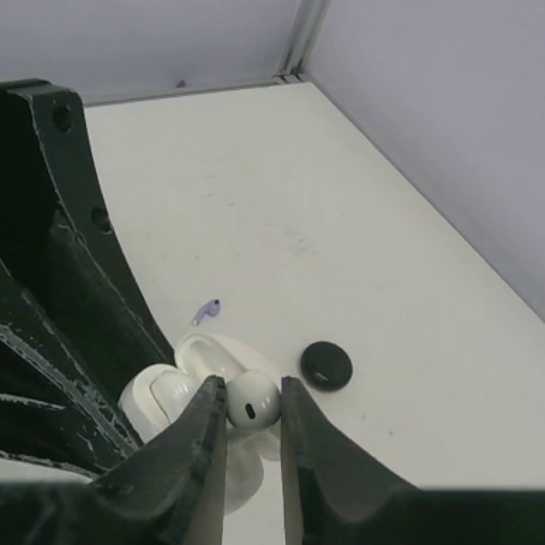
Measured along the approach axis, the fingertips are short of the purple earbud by 25.2 centimeters.
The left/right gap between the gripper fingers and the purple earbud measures 4.3 centimeters left.
